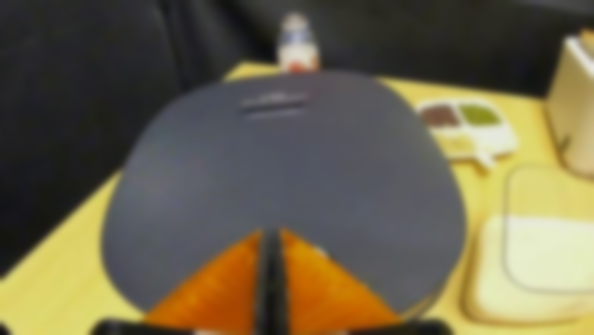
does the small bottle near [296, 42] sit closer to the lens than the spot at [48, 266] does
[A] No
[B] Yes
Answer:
A
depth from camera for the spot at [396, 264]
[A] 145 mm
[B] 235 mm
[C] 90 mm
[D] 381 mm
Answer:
A
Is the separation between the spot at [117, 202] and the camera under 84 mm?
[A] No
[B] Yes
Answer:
A
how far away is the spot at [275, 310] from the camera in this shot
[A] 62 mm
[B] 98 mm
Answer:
B
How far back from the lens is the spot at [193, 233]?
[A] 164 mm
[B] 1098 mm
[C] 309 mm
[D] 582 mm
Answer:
A
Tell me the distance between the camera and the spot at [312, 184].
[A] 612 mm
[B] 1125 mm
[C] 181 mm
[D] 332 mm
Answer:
C
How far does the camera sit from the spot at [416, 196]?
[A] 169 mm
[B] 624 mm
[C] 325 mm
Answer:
A
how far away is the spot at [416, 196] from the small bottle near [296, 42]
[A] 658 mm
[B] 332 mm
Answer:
B
